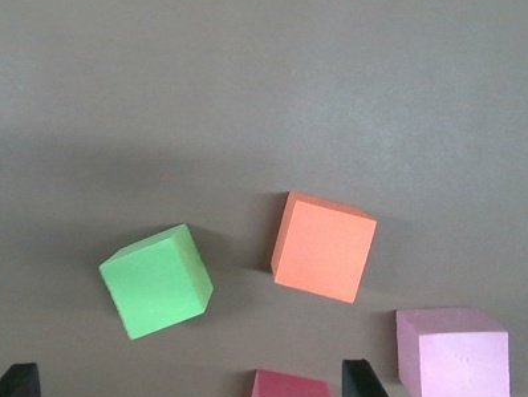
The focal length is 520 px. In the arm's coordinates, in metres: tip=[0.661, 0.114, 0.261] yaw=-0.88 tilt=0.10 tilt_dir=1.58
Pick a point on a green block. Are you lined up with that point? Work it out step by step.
Green block: at (157, 278)
Where the gripper would land: (234, 236)
Gap right in the image ≈ -0.053 m
Gap up in the image ≈ -0.020 m
Image right, in the arm's axes = (cos(yaw), sin(yaw)) = (cos(-0.88), sin(-0.88)) = (0.637, -0.771)
Image up, in the arm's axes = (-sin(yaw), cos(yaw)) = (0.771, 0.637)
Move = gap right × image right + gap up × image up = -0.053 × (0.637, -0.771) + (-0.020) × (0.771, 0.637) = (-0.049, 0.028) m
Target = tip + move = (0.661, 0.114) + (-0.049, 0.028) = (0.612, 0.142) m
Length of the move = √((-0.049)² + 0.028²) = 0.056 m
Lined up (within 0.02 m)? 0.056 ≥ 0.02, so no
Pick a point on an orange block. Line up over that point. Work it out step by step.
Orange block: at (324, 239)
Where the gripper would land: (234, 236)
Gap right in the image ≈ 0.067 m
Gap up in the image ≈ 0.007 m
Image right, in the arm's axes = (cos(yaw), sin(yaw)) = (cos(-0.88), sin(-0.88)) = (0.637, -0.771)
Image up, in the arm's axes = (-sin(yaw), cos(yaw)) = (0.771, 0.637)
Move = gap right × image right + gap up × image up = 0.067 × (0.637, -0.771) + 0.007 × (0.771, 0.637) = (0.048, -0.047) m
Target = tip + move = (0.661, 0.114) + (0.048, -0.047) = (0.709, 0.067) m
Length of the move = √(0.048² + (-0.047)²) = 0.067 m
Lined up before moving (within 0.02 m)? 0.067 ≥ 0.02, so no
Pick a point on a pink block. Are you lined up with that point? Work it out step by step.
Pink block: at (451, 348)
Where the gripper would land: (234, 236)
Gap right in the image ≈ 0.157 m
Gap up in the image ≈ -0.071 m
Image right, in the arm's axes = (cos(yaw), sin(yaw)) = (cos(-0.88), sin(-0.88)) = (0.637, -0.771)
Image up, in the arm's axes = (-sin(yaw), cos(yaw)) = (0.771, 0.637)
Move = gap right × image right + gap up × image up = 0.157 × (0.637, -0.771) + (-0.071) × (0.771, 0.637) = (0.045, -0.166) m
Target = tip + move = (0.661, 0.114) + (0.045, -0.166) = (0.706, -0.052) m
Length of the move = √(0.045² + (-0.166)²) = 0.172 m
Lined up (within 0.02 m)? 0.172 ≥ 0.02, so no
